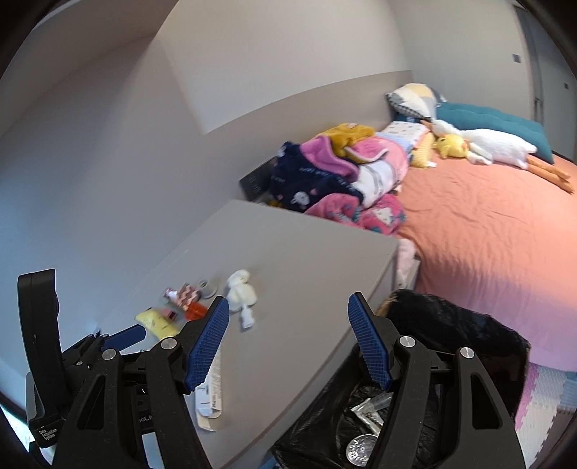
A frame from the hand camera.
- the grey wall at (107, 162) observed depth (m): 0.372
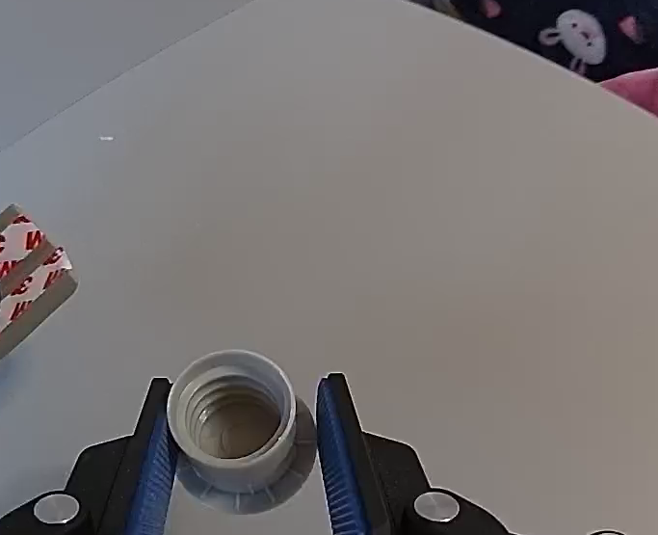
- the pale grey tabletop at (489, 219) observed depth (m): 0.251
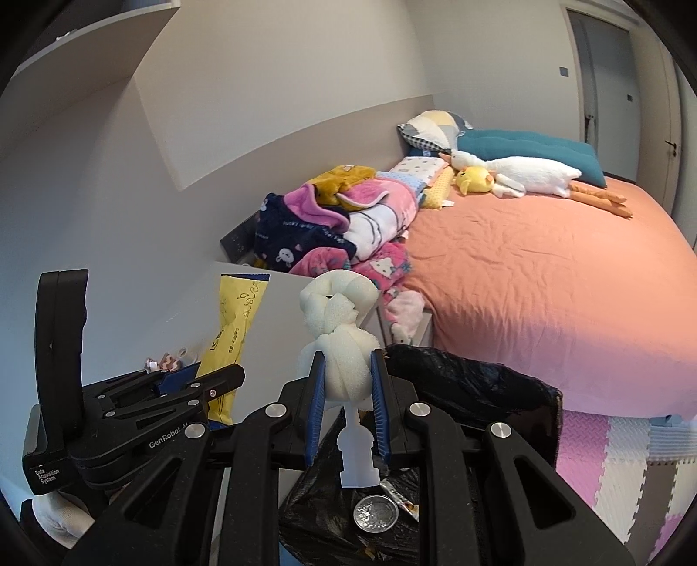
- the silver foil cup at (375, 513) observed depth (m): 0.371
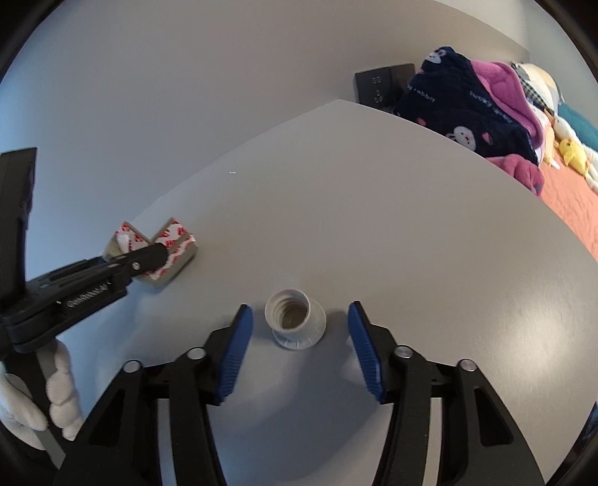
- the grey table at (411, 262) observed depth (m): 0.138
